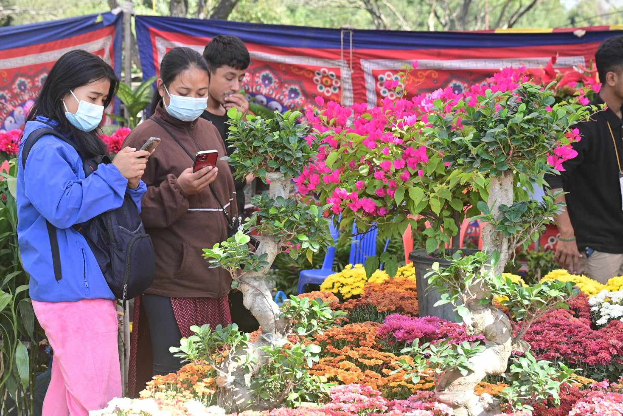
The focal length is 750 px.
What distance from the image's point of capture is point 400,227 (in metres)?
3.14

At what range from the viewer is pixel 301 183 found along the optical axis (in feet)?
10.3

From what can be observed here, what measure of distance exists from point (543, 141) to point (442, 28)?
17.4 metres

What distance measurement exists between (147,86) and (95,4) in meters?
17.4

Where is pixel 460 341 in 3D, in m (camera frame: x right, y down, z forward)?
(0.48, 0.43, 2.46)

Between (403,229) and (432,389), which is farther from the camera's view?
(403,229)

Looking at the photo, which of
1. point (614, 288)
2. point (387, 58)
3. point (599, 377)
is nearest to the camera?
point (599, 377)

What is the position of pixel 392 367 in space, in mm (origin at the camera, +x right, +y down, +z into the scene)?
(294, 578, 2733)

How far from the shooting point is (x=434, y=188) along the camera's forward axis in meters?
3.05

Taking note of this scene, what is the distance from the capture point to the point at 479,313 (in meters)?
2.32

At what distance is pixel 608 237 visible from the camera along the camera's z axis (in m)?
4.09

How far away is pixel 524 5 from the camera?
2497cm

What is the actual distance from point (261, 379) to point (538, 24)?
30.0m

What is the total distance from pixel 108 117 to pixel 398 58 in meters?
2.52

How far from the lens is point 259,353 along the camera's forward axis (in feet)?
7.84

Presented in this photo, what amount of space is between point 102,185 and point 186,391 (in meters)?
0.75

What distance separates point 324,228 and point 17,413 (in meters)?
1.71

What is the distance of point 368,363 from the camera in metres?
2.65

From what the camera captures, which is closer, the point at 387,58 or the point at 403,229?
the point at 403,229

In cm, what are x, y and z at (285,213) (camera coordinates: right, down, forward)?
(-8, 2, 241)

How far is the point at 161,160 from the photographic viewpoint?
294 cm

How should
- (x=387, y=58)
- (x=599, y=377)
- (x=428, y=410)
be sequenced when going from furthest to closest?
(x=387, y=58)
(x=599, y=377)
(x=428, y=410)

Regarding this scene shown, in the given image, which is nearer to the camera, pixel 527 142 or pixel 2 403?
pixel 527 142
